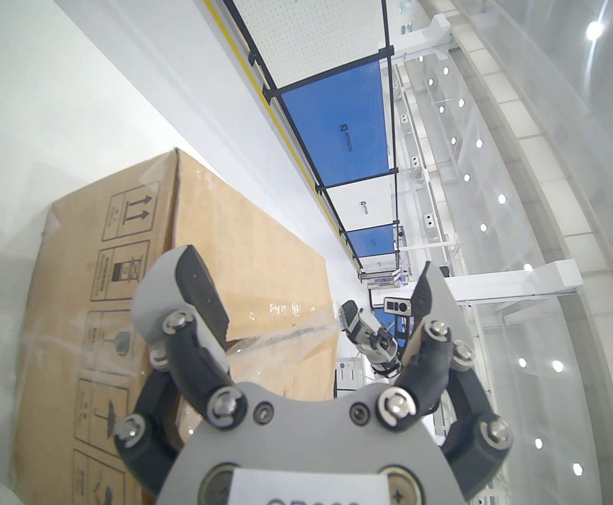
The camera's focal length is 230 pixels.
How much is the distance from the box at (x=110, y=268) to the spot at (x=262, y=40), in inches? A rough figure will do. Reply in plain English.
The 3D distance between the box at (x=110, y=268) and the spot at (x=262, y=40) comes to 92 in.
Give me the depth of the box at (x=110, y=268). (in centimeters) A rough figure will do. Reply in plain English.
The distance from the camera to the box at (x=110, y=268) is 14 cm.
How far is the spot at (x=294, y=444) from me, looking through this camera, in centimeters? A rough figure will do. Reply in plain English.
Along the camera's viewing axis, the spot at (x=294, y=444) is 6 cm out.
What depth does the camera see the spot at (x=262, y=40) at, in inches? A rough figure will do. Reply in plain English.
The spot at (x=262, y=40) is at a depth of 68 in.
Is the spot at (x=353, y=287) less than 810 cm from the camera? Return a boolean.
true
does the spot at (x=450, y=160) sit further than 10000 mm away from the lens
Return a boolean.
false
